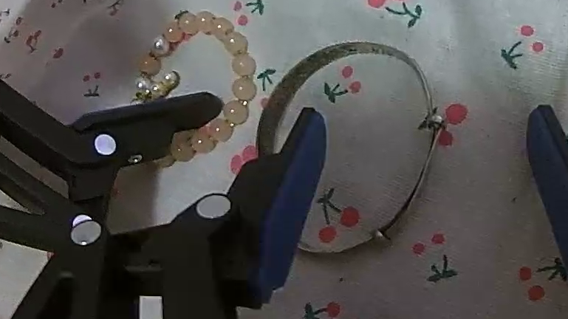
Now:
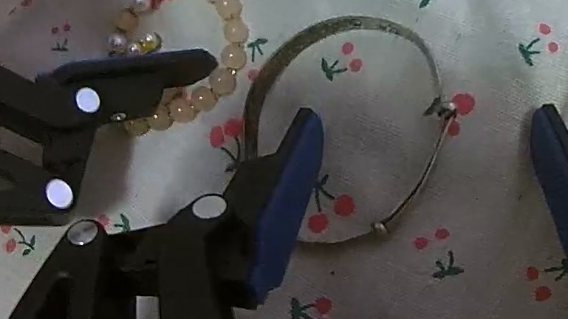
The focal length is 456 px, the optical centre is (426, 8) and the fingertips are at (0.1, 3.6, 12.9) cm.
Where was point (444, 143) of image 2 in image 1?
[435, 152]
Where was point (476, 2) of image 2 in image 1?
[461, 17]
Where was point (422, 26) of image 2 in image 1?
[411, 46]
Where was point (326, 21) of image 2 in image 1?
[325, 49]
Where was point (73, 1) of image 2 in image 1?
[100, 50]
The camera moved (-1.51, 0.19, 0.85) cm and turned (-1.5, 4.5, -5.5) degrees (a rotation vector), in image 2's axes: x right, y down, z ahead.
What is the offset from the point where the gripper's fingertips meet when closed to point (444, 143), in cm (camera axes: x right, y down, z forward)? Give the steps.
In image 1: (435, 152)
Lens distortion: small
Corrected for the turn = (435, 152) rotated by (1.5, -4.5, 5.5) degrees = (386, 138)
Parallax in x = 386 − 444 = -58 px
Pixels from centre = 386 − 426 = -40 px
Depth = (focal length × move right − pixels from centre × move ahead) ÷ parallax = (456 × (-1.51) − (-40) × 0.85) ÷ (-58) = (-688.56 − (-34)) ÷ (-58) = -654.56 ÷ (-58) = 11.3 cm
Right of the camera ≈ 0.5 cm
Down from the camera ≈ 3.5 cm
Offset = (right, down, depth) − fingertips = (0.5, 3.5, 11.3) − (0.1, 3.6, 12.9) = (0.4, -0.1, -1.6) cm
Between the fingers? yes
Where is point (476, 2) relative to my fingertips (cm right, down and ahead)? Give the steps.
In image 1: (461, 17)
Lens distortion: small
Corrected for the turn = (461, 17) rotated by (1.5, -4.5, 5.5) degrees = (425, 7)
Parallax in x = 425 − 476 = -51 px
Pixels from centre = 425 − 426 = -1 px
Depth = (focal length × move right − pixels from centre × move ahead) ÷ parallax = (456 × (-1.51) − (-1) × 0.85) ÷ (-51) = (-688.56 − (-0.85)) ÷ (-51) = -687.71 ÷ (-51) = 13.5 cm
Right of the camera = (x − centre x) × depth ÷ focal length = (476 − 426) × 13.5 ÷ 456 = 1.5 cm
Down from the camera = (y − centre y) × depth ÷ focal length = (2 − 8) × 13.5 ÷ 456 = -0.2 cm
Offset = (right, down, depth) − fingertips = (1.5, -0.2, 13.5) − (0.1, 3.6, 12.9) = (1.4, -3.8, 0.6) cm
Between the fingers? no
